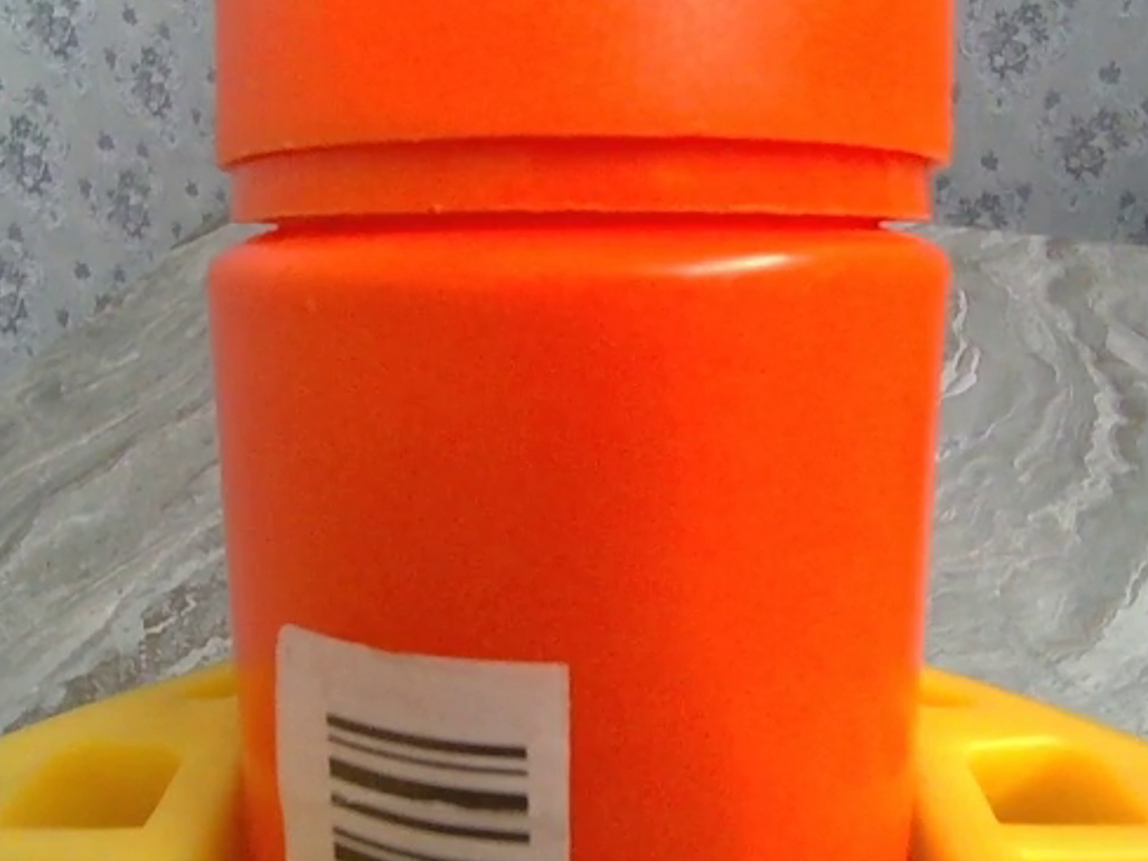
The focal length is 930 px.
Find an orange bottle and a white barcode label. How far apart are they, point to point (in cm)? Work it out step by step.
Orange bottle: pixel (586, 85), depth ~ 4.5 cm
White barcode label: pixel (419, 765), depth ~ 5.1 cm
Offset in the image plane ~ 3.7 cm
Depth offset = 5.1 - 4.5 = 0.6 cm
Straight-line distance = sqrt(offset in the image plane**2 + depth offset**2) = sqrt(3.7**2 + 0.6**2) = 3.7 cm
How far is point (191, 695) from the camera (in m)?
0.077
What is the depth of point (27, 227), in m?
0.565
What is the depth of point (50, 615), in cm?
40.0
